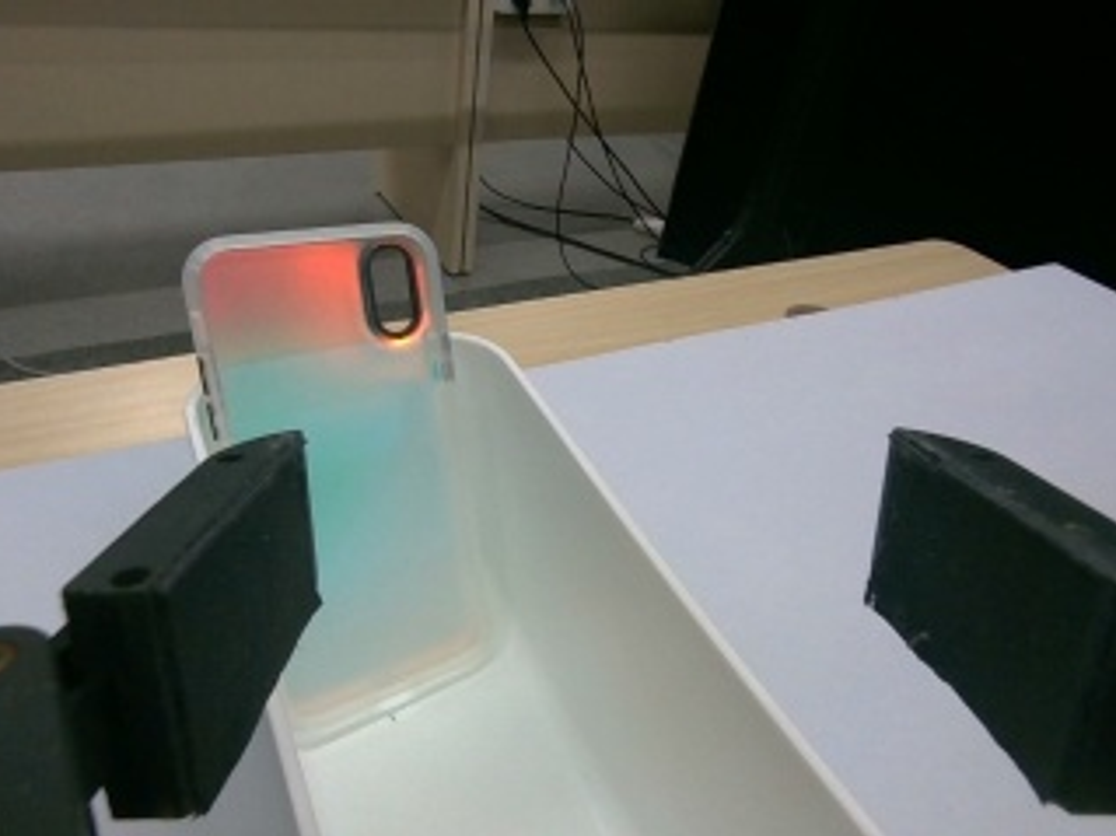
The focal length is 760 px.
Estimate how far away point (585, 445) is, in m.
0.366
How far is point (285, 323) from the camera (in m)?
0.220
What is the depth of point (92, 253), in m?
1.663
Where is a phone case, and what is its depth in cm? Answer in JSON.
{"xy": [320, 341], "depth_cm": 22.6}
